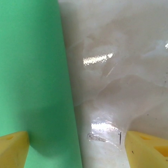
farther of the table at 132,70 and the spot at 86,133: spot at 86,133
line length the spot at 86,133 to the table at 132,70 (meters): 0.06
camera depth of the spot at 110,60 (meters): 0.09
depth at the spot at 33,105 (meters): 0.09
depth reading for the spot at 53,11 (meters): 0.08
